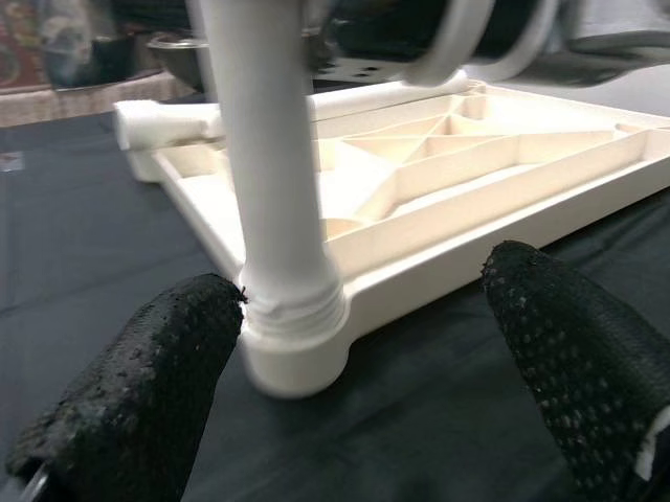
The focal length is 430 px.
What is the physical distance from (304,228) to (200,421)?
0.09 meters

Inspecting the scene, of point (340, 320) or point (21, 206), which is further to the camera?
point (21, 206)

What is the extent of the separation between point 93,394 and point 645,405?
7.5cm

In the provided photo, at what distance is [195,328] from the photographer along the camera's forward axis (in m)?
0.08

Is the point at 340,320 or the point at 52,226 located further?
the point at 52,226

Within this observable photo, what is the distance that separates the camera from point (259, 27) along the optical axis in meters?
0.12

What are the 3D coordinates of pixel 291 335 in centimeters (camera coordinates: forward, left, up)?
(17.7, 1.9, -3.6)

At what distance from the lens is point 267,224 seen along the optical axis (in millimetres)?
148

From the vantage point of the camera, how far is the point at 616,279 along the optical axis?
0.906ft

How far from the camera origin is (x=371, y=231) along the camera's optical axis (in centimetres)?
21.6

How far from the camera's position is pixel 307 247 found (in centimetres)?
15.8

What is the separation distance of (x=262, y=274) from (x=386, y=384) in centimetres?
9.7

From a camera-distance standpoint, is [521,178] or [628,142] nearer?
[521,178]

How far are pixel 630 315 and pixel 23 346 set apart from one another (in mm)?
298

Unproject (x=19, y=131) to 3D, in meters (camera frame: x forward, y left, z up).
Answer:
(0.647, 0.488, 0.179)

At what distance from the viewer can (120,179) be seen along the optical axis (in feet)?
1.50

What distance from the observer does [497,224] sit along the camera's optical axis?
23.2 cm

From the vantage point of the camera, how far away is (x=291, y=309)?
168 millimetres

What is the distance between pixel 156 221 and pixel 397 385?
26.5cm

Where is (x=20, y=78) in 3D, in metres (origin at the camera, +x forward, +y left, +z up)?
(0.928, 0.696, 0.372)

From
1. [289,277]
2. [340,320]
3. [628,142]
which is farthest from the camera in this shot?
[628,142]

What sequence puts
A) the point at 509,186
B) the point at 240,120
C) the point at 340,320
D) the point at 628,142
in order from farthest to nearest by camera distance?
the point at 628,142 → the point at 509,186 → the point at 340,320 → the point at 240,120

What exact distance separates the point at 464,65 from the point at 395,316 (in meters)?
0.14
